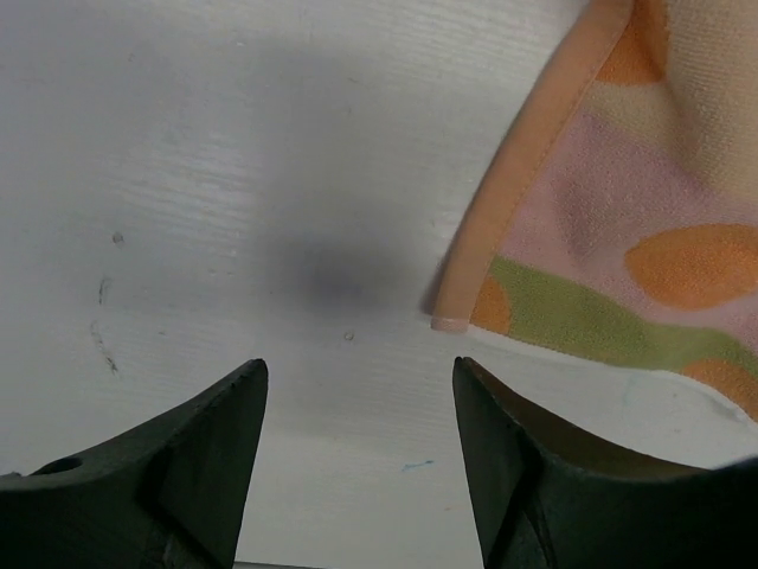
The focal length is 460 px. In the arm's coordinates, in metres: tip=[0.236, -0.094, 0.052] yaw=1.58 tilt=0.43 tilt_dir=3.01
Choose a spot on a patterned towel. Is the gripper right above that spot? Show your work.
Patterned towel: at (606, 245)
Where the gripper would land: (358, 309)
Gap right in the image ≈ 0.098 m
Gap up in the image ≈ 0.025 m
Image right, in the arm's axes = (cos(yaw), sin(yaw)) = (cos(1.58), sin(1.58)) = (-0.009, 1.000)
Image up, in the arm's axes = (-sin(yaw), cos(yaw)) = (-1.000, -0.009)
Move = gap right × image right + gap up × image up = 0.098 × (-0.009, 1.000) + 0.025 × (-1.000, -0.009) = (-0.026, 0.098) m
Goal = tip + move = (0.236, -0.094) + (-0.026, 0.098) = (0.210, 0.004) m
Distance to move = √((-0.026)² + 0.098²) = 0.101 m
Lined up (within 0.02 m)? 0.101 ≥ 0.02, so no
